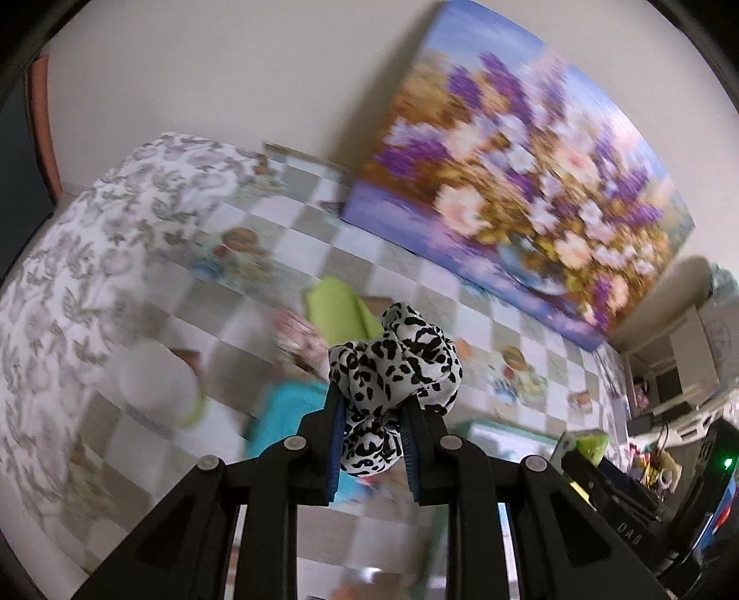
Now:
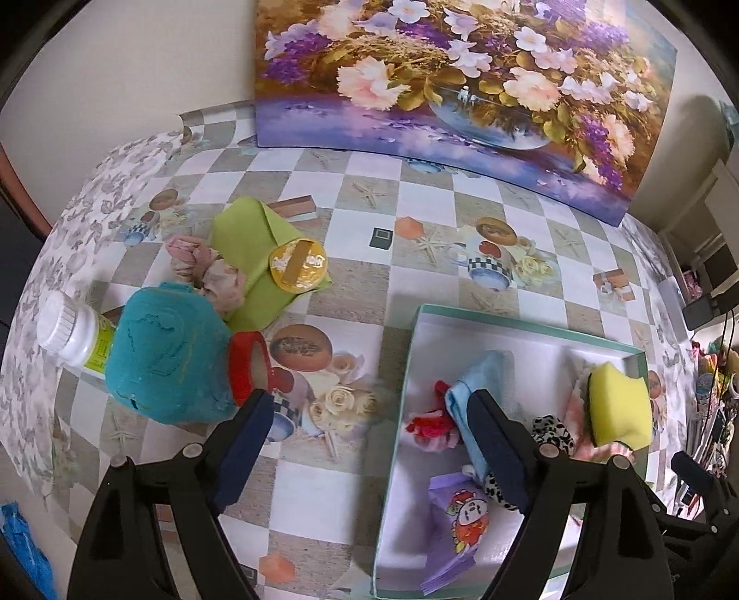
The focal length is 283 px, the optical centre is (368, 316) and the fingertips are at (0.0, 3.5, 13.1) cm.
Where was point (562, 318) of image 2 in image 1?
[542, 427]
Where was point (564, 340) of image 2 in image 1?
[542, 443]
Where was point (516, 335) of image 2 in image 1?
[517, 438]
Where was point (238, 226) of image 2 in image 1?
[332, 310]
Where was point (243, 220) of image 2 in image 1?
[337, 306]
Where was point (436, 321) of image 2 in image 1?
[479, 428]
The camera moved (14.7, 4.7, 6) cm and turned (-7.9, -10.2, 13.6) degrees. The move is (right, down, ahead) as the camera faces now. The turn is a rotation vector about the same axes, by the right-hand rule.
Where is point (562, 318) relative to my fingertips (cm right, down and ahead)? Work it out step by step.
Same point in image 1: (542, 427)
Lens distortion: too large to triangulate
Estimated depth: about 25.1 cm
Right of the camera: about 20.7 cm
Down from the camera: about 0.2 cm
Offset = (right, down, depth) - fingertips = (20.7, 0.2, 25.1) - (0.0, 3.5, 13.1) = (20.7, -3.3, 12.0) cm
Between the fingers? no
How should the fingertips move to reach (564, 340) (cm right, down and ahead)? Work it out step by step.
Same point in image 1: (542, 443)
Lens distortion: too large to triangulate
Estimated depth: about 22.8 cm
Right of the camera: about 19.2 cm
Down from the camera: about 2.3 cm
Offset = (right, down, depth) - fingertips = (19.2, 2.3, 22.8) - (0.0, 3.5, 13.1) = (19.2, -1.2, 9.7) cm
Between the fingers? no
